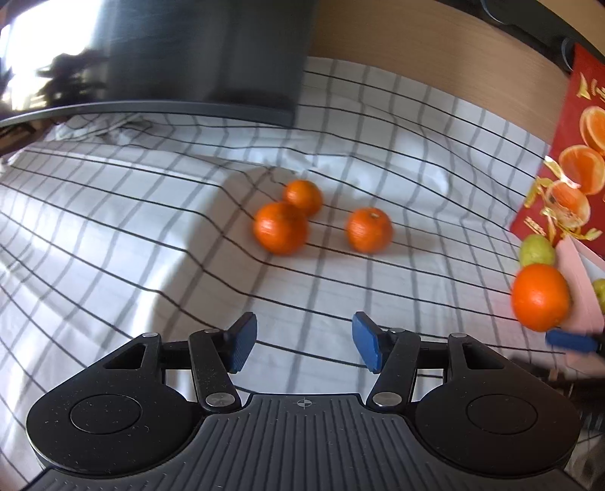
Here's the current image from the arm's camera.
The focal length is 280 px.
> Which way, right or left, should you tell someone standing behind the camera and facing the same way to turn so the green fruit at column 536, row 249 is straight ahead?
Right
> For someone facing the camera, would it be right to tell them the green fruit at column 536, row 249 is on their left compared to the large orange at column 280, row 226?
Yes
